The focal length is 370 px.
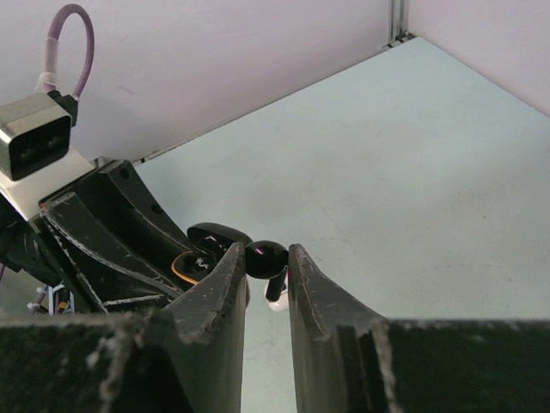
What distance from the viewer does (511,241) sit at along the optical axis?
49.5 cm

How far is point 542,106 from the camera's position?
24.09 inches

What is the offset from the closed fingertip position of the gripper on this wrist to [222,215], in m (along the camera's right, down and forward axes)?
(-0.087, -0.003, 0.482)

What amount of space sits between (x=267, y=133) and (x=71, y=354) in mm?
715

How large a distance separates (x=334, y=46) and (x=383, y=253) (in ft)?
1.746

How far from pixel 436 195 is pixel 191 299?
1.785 feet

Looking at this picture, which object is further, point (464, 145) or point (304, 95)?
point (304, 95)

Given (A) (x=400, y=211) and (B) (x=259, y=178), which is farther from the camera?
(B) (x=259, y=178)

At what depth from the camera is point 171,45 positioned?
697 millimetres

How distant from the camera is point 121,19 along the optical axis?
24.93 inches

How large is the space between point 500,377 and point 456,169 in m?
0.617

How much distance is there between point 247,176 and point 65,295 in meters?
0.362

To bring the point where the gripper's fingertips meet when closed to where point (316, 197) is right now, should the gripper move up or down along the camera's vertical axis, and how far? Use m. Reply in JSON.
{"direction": "up", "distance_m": 0.033}

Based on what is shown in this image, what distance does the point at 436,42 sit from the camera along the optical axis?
2.566ft

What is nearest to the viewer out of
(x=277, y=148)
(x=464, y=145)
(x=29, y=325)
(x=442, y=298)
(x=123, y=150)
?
(x=29, y=325)

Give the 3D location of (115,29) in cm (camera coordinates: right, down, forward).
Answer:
(-28.0, -31.0, 64.0)

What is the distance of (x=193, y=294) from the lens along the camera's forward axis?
9.3cm

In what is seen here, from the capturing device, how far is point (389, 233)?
0.541 metres

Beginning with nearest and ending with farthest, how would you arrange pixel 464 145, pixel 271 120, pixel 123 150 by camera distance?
pixel 464 145, pixel 271 120, pixel 123 150

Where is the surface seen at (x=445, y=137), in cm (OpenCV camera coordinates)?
(28.7, -11.7, 62.6)

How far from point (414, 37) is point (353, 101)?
0.843 ft

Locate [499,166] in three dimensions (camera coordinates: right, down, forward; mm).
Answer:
(344, -61, 569)

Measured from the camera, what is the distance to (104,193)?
0.255m

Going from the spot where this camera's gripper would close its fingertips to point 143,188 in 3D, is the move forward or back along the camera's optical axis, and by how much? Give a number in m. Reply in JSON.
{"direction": "forward", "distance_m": 0.115}

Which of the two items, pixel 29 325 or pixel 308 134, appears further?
pixel 308 134

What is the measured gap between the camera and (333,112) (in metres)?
0.725

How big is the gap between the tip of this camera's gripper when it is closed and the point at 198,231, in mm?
100
